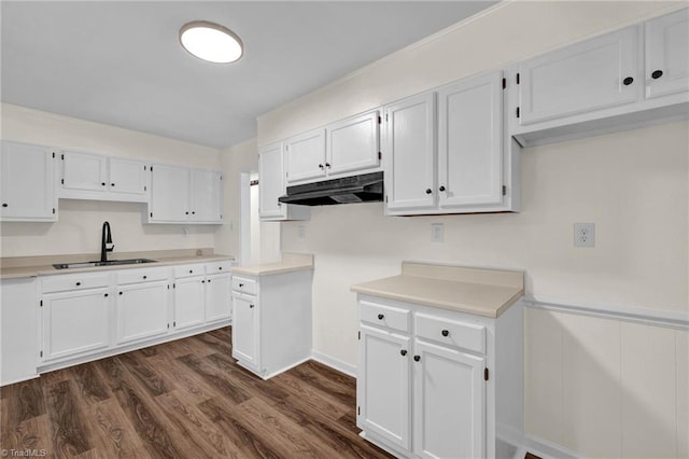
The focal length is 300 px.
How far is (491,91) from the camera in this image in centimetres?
165

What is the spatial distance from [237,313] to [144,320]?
1.32 m

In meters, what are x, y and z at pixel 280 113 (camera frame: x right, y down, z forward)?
(-0.65, -1.17, 3.06)

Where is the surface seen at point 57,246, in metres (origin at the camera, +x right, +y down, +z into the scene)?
(-3.09, 0.18, 3.26)

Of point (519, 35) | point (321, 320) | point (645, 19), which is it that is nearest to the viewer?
point (645, 19)

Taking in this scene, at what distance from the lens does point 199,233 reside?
14.7 feet

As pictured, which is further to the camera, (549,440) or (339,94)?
(339,94)

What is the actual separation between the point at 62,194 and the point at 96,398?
2.06m

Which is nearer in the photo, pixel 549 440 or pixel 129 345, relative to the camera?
pixel 549 440

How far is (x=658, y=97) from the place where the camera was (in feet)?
4.05

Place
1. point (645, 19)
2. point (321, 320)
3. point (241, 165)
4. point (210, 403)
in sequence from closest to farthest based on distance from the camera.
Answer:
point (645, 19)
point (210, 403)
point (321, 320)
point (241, 165)

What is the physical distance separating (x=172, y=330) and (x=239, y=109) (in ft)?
8.55

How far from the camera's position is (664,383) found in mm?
1402

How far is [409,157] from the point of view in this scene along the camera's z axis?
6.42 ft

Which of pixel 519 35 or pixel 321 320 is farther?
pixel 321 320

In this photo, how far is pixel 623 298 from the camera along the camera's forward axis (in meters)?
1.49

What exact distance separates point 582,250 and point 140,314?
395 cm

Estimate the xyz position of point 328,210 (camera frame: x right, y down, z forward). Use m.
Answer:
(-0.15, -0.18, 2.84)

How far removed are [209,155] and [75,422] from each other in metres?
3.43

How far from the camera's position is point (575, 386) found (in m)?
1.62

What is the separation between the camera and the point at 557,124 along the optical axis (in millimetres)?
1458

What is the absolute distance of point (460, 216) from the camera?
200cm

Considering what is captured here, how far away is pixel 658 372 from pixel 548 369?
0.44m
